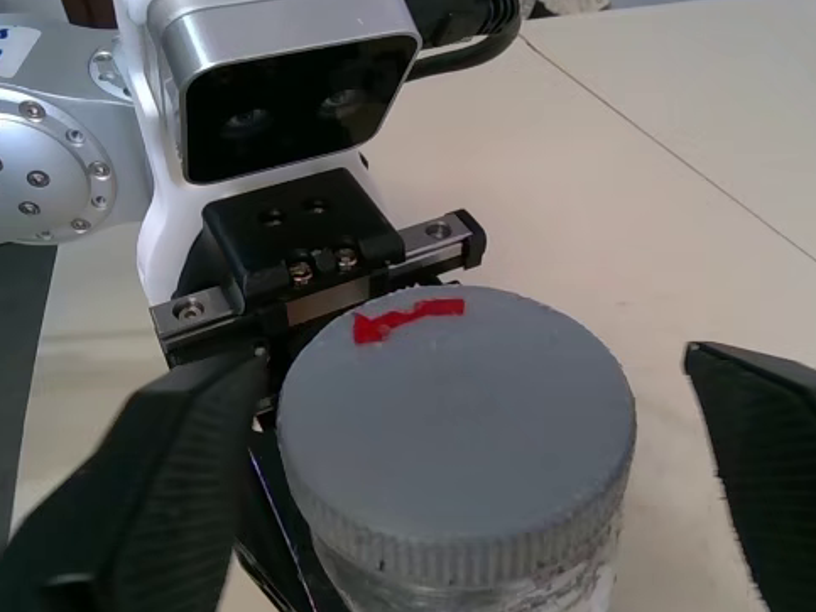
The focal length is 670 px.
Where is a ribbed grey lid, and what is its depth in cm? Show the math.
Pixel: (456, 450)
Edges: (279, 436), (634, 436)
Span in the image = 634 − 279 = 355 px
Physical span ≈ 4.6 cm
Depth = focal length × physical span ÷ span in the image = 670 × 4.6 ÷ 355 = 8.7 cm
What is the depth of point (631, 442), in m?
0.084
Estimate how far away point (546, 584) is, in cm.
8.2
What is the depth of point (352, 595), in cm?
8.9
